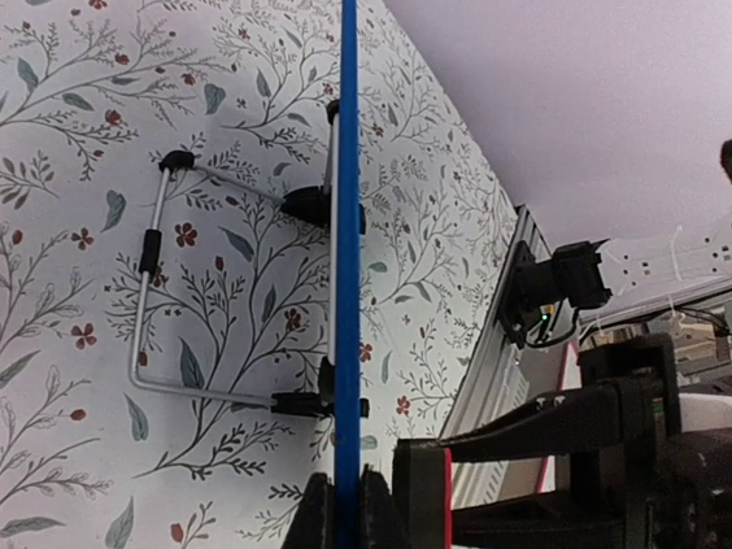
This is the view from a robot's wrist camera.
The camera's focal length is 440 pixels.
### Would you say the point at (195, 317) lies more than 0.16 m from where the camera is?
yes

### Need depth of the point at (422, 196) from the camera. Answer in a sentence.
The range from the camera to the point at (422, 196) is 49.7 cm.

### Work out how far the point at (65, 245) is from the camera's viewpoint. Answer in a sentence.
The point at (65, 245) is at a depth of 20.2 cm.

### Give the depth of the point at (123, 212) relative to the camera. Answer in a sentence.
In this image, the depth of the point at (123, 212) is roughly 23.4 cm.

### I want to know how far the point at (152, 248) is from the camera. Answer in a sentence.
The point at (152, 248) has a depth from the camera of 23.7 cm.

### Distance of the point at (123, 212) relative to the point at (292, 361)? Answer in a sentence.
The direct distance between the point at (292, 361) and the point at (123, 212) works out to 14.9 cm.

